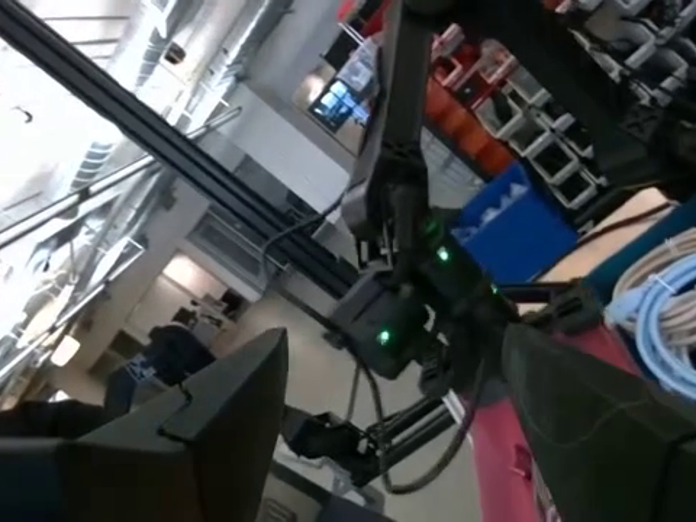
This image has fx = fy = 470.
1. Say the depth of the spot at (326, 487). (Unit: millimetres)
1421
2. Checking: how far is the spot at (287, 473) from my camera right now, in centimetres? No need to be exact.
138
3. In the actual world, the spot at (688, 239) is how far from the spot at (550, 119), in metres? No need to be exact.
1.68
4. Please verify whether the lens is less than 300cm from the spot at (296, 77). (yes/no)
no
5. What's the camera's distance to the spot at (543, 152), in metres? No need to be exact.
2.06
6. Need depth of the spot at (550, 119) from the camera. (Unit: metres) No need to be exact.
1.96
